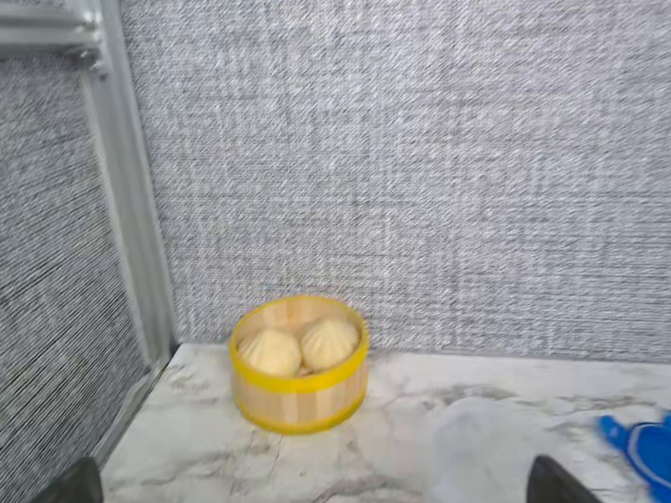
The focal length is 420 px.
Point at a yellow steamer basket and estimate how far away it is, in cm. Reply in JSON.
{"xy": [305, 404], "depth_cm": 41.7}
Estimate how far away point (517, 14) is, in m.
0.45
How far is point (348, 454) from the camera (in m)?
0.40
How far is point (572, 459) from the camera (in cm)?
38.5
